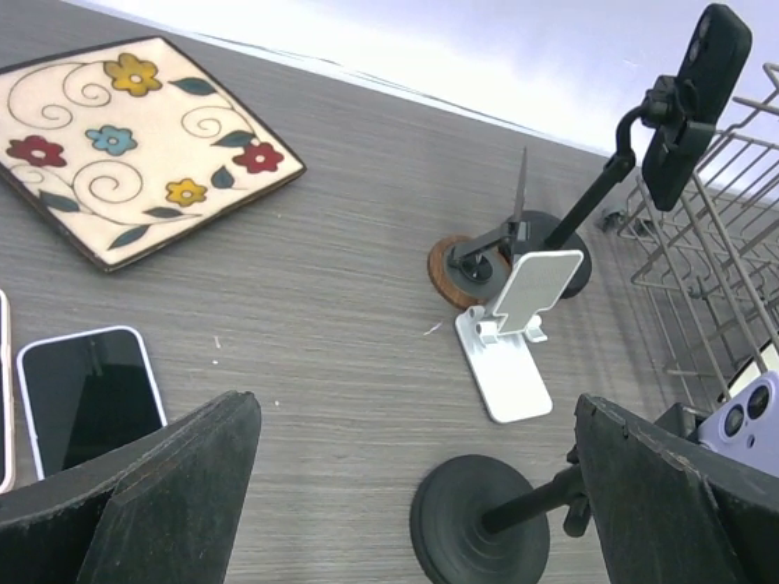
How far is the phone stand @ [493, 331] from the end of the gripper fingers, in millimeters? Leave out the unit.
331
